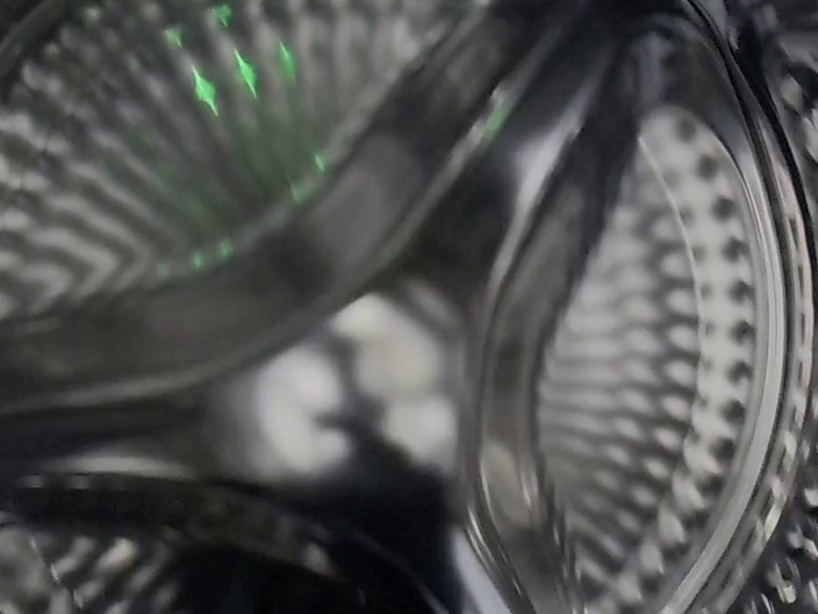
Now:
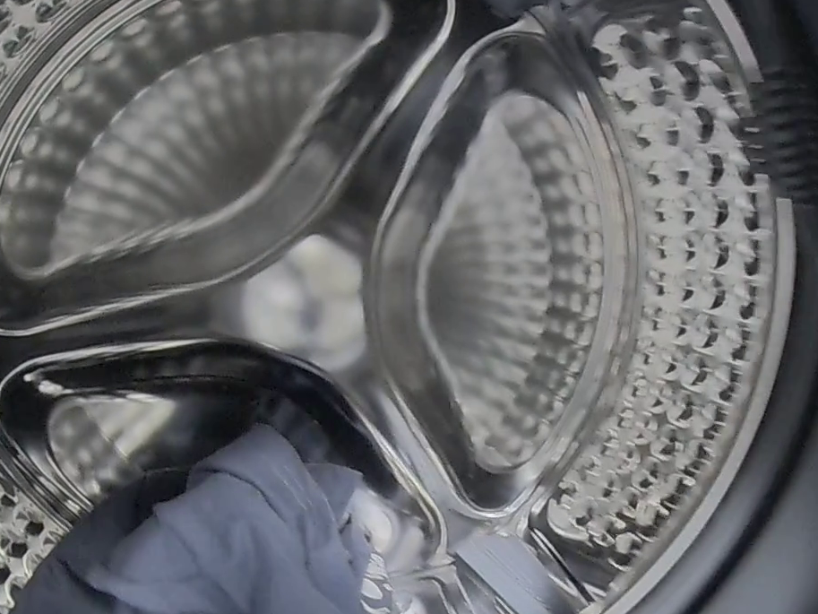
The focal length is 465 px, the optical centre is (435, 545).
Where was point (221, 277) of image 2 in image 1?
[227, 358]
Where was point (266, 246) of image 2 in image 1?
[294, 314]
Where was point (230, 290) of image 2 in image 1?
[240, 380]
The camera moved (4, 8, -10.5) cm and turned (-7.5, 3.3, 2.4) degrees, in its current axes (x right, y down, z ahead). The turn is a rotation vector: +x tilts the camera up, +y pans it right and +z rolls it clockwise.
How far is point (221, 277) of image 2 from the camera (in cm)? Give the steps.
Match in image 1: (227, 358)
Lens distortion: too large to triangulate
Estimated depth ≈ 24.7 cm
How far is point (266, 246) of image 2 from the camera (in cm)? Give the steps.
Match in image 1: (294, 314)
Lens distortion: too large to triangulate
Estimated depth ≈ 24.3 cm
